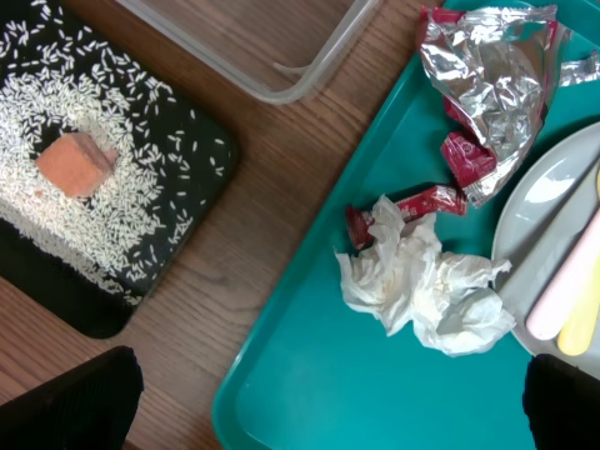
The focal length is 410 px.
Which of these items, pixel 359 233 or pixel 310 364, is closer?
pixel 359 233

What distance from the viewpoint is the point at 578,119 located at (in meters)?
0.25

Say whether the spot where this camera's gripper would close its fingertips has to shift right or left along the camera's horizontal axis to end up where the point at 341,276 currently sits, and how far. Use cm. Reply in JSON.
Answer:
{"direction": "right", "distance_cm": 2.2}

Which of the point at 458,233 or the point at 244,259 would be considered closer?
the point at 458,233

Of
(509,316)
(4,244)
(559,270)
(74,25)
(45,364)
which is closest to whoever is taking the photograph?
(509,316)

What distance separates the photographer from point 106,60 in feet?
0.99

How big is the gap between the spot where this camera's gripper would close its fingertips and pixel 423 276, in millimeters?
163

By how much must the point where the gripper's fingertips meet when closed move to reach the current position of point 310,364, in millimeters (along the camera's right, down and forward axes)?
(2, 76, 226)

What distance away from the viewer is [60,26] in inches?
11.99

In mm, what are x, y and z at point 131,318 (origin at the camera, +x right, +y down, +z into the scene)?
(-137, 76, 344)

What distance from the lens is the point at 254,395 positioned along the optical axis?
33.5 centimetres

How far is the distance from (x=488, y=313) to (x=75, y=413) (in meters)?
0.23

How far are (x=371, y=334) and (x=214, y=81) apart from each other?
219mm

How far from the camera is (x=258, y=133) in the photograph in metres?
0.30

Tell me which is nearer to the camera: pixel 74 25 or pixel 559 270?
pixel 559 270

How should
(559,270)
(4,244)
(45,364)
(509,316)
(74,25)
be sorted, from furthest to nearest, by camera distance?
(45,364)
(4,244)
(74,25)
(559,270)
(509,316)

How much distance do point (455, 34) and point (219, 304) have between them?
0.25 metres

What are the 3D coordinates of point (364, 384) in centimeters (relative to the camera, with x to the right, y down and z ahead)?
(5.1, 12.6, 31.6)

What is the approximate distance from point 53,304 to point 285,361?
0.18 metres

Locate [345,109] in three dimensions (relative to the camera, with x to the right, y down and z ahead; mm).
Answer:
(32, -81, 283)

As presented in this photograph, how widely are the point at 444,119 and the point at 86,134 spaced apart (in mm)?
258

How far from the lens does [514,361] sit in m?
0.29

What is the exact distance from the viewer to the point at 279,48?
0.28m

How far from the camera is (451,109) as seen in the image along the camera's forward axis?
0.23 metres

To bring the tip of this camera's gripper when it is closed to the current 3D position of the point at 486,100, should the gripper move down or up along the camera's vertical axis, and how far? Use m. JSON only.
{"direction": "up", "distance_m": 0.105}

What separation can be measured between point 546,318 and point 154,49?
336 millimetres

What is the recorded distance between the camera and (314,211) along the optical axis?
300mm
